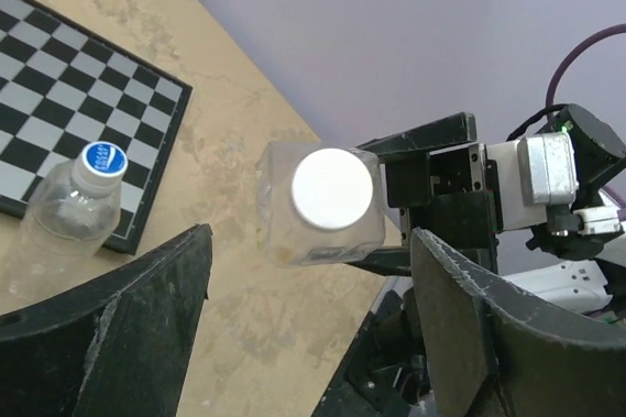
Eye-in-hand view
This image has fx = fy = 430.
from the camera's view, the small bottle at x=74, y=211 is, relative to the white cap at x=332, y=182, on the left.
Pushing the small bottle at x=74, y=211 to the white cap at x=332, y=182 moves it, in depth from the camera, closer
